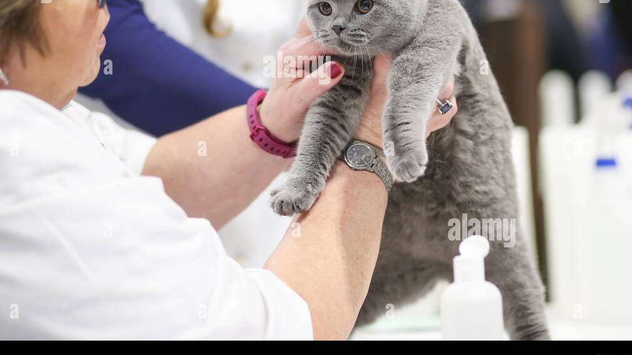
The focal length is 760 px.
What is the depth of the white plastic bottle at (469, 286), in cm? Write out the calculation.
Edges: (469, 236), (474, 340)
Actual size ≈ 11.6 cm
Apparent size = √((474 − 469)² + (340 − 236)²) = 104 px
Distance = focal length × actual size / apparent size = 760 × 11.6 / 104 = 84.8 cm
